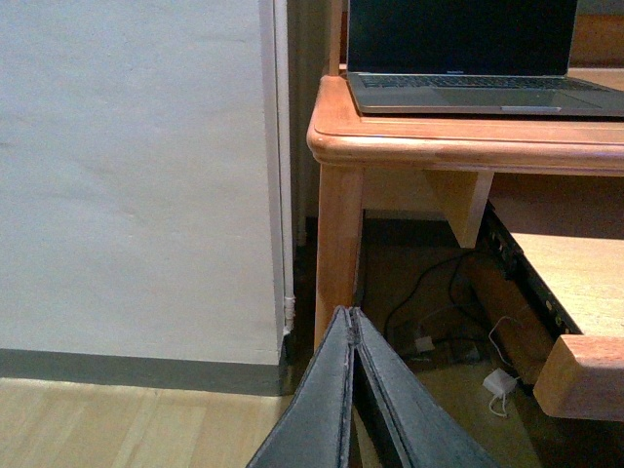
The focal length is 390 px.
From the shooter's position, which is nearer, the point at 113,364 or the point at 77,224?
the point at 77,224

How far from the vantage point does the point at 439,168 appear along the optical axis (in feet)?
1.023

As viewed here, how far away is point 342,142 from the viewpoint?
0.306 metres

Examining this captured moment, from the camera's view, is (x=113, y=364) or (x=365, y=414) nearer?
(x=365, y=414)

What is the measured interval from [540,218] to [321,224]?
19.6 cm

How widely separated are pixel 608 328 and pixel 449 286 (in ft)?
3.797

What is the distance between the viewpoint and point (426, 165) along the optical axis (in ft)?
1.013

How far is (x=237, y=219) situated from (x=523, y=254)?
1.657 feet

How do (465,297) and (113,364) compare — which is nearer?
(113,364)

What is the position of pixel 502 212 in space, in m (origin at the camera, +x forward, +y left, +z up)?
(0.350, -0.173, 0.025)

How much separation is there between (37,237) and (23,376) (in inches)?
18.36

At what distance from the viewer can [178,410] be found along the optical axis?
0.913 meters

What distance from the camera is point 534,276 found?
0.898 ft

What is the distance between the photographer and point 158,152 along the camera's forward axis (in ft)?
2.096

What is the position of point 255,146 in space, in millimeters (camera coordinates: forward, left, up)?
(632, 90, 151)

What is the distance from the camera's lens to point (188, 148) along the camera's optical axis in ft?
2.083

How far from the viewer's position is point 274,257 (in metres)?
0.764

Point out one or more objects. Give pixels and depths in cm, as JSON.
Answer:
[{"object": "white adapter", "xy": [502, 383], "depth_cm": 95.6}]
